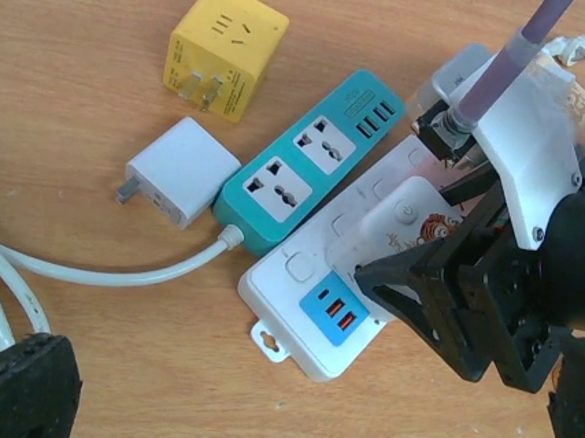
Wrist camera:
(1) Let me know the depth of the spot at (265, 234).
A. 18 cm
B. 32 cm
Solution: B
(2) In this image, which is closer: the spot at (245, 336) or the spot at (556, 169)?
A. the spot at (245, 336)
B. the spot at (556, 169)
Solution: B
(3) How far does the spot at (210, 241) lie from the point of view of this shot?
A. 65 cm
B. 34 cm
Solution: B
